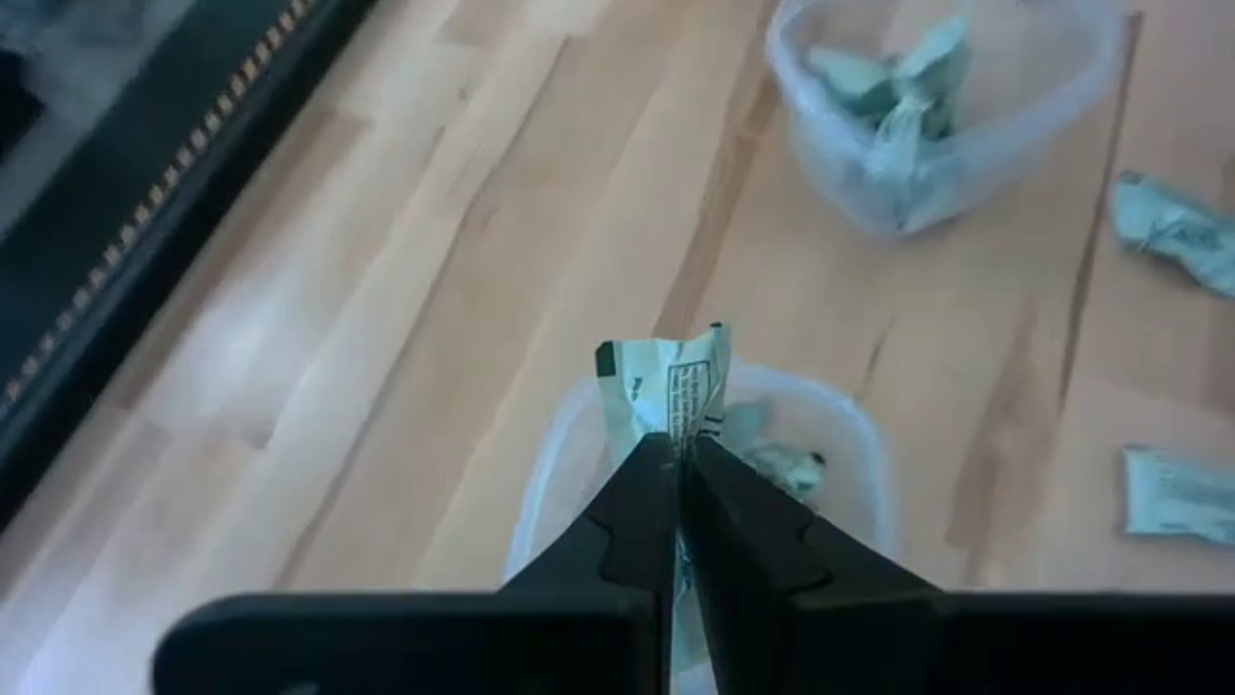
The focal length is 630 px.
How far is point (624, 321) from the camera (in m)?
0.233
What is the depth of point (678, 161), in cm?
25.6
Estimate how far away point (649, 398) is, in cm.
11.3
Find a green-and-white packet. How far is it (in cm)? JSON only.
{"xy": [1168, 224], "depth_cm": 18.9}
